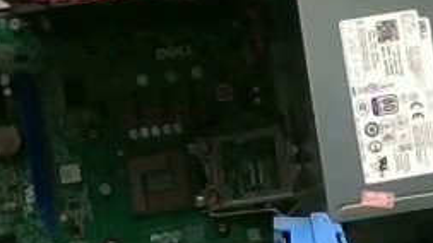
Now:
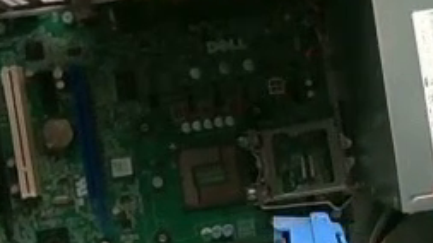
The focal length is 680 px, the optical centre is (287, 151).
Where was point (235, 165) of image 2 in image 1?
[184, 172]
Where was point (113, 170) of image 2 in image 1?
[62, 177]
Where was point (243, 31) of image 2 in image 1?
[191, 38]
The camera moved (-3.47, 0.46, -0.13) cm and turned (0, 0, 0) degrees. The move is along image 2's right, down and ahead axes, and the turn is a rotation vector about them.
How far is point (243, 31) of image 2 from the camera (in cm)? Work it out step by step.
Same point in image 1: (191, 38)
Lens distortion: small
Without the rotation = (191, 38) rotated by (0, 0, 0) degrees = (191, 38)
Parallax in x = 191 − 243 = -52 px
Pixels from centre = 191 − 287 = -96 px
Depth = (focal length × move right − pixels from centre × move ahead) ÷ parallax = (680 × (-3.47) − (-96) × (-0.13)) ÷ (-52) = (-2359.6 − 12.48) ÷ (-52) = -2372.08 ÷ (-52) = 45.6 cm
